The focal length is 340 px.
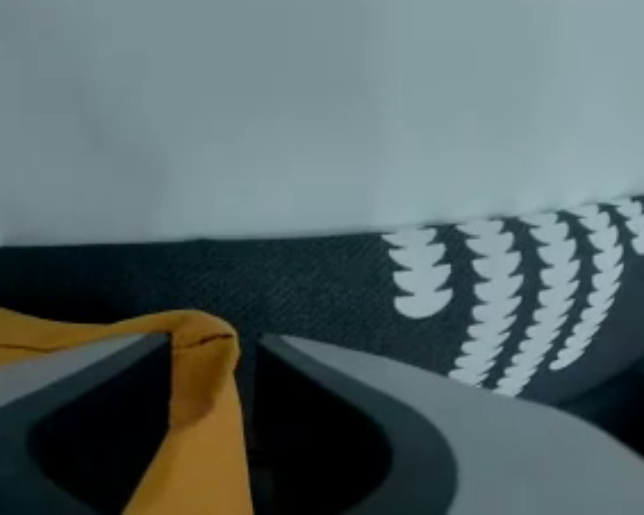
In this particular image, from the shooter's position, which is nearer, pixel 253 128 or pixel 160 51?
pixel 160 51

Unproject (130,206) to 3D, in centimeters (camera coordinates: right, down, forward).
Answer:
(-13.5, -3.3, 21.8)

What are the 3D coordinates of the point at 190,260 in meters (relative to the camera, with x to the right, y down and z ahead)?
(-0.099, 0.005, 0.250)

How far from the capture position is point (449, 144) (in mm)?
236

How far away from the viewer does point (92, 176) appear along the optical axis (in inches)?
7.56

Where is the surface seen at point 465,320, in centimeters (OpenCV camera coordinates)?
(12.0, 5.3, 29.8)

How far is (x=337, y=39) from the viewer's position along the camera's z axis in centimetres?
16.4

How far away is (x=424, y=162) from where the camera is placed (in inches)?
9.59

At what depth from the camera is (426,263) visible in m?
0.284

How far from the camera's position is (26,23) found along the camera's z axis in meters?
0.108

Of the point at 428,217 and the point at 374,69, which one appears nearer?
the point at 374,69

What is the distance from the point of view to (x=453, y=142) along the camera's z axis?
0.236 metres

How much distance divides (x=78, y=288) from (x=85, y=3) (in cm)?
21.2

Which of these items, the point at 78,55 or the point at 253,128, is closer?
the point at 78,55

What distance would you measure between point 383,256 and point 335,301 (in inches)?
2.01

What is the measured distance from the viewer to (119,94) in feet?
0.510

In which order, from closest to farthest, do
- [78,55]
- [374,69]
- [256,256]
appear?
[78,55]
[374,69]
[256,256]

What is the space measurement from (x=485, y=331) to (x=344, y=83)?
0.800ft

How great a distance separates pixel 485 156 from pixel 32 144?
0.322 metres

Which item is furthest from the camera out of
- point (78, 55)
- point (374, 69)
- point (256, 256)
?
point (256, 256)

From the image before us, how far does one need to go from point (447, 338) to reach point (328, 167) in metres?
0.179

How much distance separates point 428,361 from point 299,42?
275mm

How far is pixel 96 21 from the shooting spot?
0.398ft
